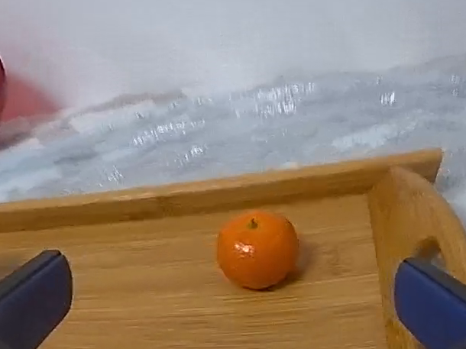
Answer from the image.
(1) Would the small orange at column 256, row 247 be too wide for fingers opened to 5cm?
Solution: no
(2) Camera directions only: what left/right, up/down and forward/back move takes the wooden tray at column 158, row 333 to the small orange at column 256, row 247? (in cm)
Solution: right: 4.3, up: 4.0, forward: 0.5
